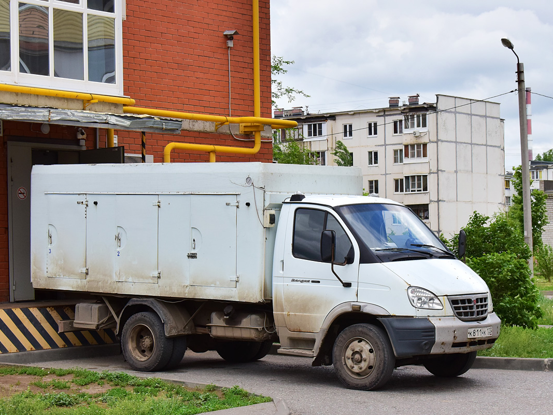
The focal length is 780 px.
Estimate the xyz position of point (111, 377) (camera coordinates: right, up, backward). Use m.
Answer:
(-1.99, -2.05, -9.51)

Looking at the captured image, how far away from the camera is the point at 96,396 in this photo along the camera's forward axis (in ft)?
27.4

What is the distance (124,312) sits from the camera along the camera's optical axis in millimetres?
11354

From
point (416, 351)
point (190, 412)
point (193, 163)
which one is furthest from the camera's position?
point (193, 163)

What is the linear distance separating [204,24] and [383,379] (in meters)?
9.61

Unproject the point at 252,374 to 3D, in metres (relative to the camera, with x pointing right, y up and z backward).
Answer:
(-0.33, -2.28, -10.72)

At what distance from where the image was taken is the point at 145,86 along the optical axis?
1531 centimetres

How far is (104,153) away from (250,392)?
6539mm

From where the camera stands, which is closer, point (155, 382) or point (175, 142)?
point (155, 382)

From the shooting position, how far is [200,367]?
11.5m

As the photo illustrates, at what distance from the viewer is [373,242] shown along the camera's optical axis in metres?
9.55

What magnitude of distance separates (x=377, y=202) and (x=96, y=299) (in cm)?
467

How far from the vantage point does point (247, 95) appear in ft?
55.2

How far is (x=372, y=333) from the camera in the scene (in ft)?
29.8

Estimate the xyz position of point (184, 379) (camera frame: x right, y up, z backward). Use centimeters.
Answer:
(-119, -221, -1011)

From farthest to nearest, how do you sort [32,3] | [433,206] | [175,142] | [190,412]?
[433,206] > [175,142] > [32,3] > [190,412]

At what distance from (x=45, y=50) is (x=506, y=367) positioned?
348 inches

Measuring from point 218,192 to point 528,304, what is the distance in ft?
19.3

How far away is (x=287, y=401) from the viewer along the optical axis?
8.59m

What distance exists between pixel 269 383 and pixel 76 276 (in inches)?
141

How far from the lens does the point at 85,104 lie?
44.1 ft

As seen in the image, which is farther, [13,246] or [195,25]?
[195,25]

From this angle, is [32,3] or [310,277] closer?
[310,277]
